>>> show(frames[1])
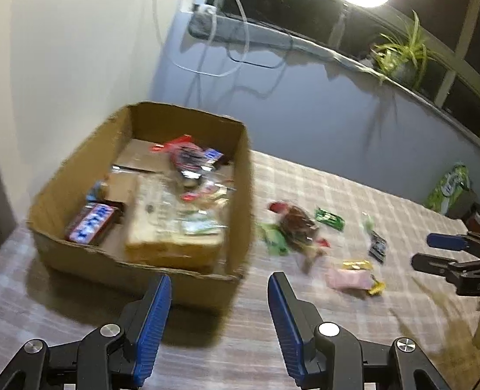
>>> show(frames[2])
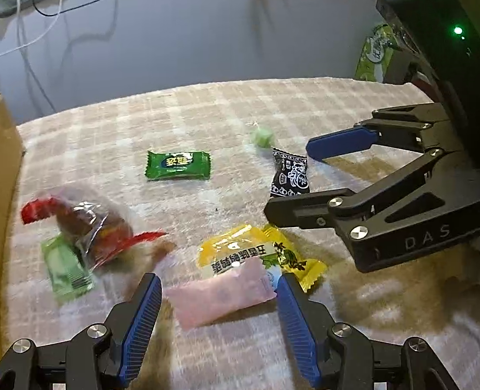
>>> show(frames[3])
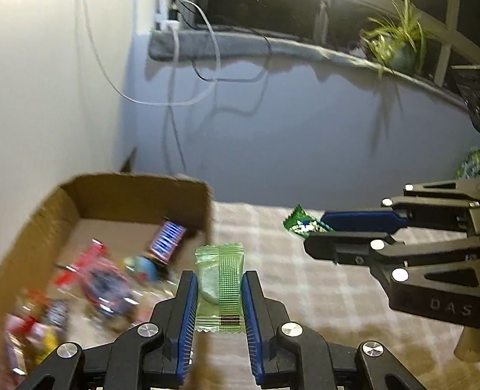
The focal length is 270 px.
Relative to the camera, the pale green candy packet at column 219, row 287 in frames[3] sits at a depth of 11.9 centimetres.
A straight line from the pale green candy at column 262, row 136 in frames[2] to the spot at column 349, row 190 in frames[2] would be 10.9 centimetres long.
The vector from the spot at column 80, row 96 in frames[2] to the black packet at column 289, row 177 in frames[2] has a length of 65.2 centimetres.
